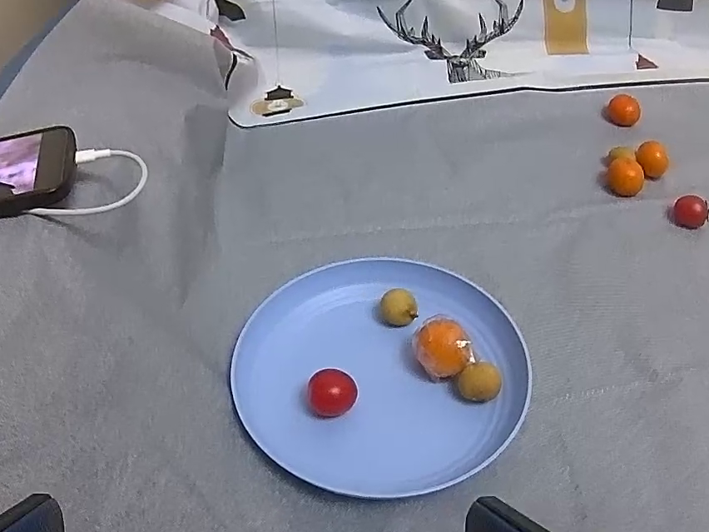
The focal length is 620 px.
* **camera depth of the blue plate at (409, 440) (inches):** 15.2
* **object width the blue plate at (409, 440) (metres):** 0.199
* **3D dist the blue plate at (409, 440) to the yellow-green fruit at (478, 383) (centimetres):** 5.8
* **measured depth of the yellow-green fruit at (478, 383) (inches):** 15.2
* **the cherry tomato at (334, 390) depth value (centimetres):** 39.2
